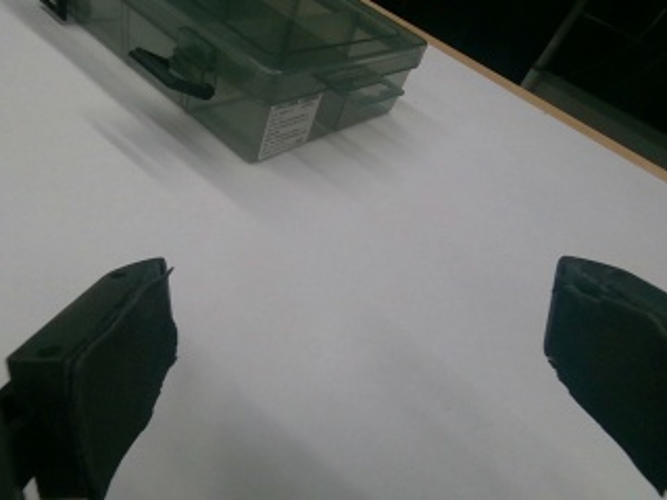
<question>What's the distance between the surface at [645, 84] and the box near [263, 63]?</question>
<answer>Close to 174.4 cm.</answer>
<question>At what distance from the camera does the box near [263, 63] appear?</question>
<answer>Around 17.8 cm.</answer>
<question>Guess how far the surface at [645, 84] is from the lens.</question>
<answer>Its depth is about 149.8 cm.</answer>
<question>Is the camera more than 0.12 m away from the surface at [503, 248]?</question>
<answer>yes</answer>
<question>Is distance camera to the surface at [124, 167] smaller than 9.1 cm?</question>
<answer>no</answer>
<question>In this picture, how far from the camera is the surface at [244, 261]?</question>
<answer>It's about 16.7 cm away.</answer>
